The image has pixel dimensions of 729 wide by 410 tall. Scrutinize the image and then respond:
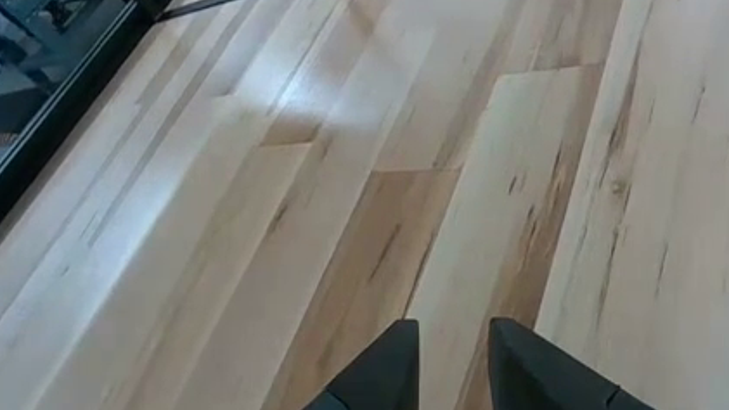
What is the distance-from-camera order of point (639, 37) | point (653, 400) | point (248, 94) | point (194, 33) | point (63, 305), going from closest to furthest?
point (653, 400), point (639, 37), point (63, 305), point (248, 94), point (194, 33)

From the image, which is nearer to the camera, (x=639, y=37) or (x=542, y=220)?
(x=542, y=220)

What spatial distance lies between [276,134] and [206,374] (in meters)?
0.132

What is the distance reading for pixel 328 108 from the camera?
0.949 feet

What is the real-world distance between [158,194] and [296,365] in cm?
17.1

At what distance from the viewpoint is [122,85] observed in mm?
464

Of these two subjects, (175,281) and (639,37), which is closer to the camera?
(639,37)

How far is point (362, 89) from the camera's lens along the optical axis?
0.282m

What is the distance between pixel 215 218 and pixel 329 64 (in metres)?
0.104

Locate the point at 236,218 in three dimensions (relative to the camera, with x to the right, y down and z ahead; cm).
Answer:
(-6.0, 0.7, 27.2)

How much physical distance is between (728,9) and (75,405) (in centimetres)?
30.5

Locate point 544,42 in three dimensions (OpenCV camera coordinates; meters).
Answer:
(0.075, -0.067, 0.233)

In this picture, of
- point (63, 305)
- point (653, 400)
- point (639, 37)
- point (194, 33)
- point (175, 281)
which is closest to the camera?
point (653, 400)

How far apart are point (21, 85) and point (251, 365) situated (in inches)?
178.56

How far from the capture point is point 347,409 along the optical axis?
0.066m

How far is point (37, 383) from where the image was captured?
0.275m

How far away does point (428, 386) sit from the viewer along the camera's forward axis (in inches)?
6.47

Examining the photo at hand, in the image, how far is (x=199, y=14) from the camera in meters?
0.472

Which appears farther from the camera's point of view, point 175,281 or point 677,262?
point 175,281

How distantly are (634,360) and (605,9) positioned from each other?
0.151 metres

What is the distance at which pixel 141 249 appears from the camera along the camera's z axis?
0.982 feet

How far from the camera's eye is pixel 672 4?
0.680 feet

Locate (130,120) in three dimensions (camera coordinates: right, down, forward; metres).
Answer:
(-0.164, -0.059, 0.414)
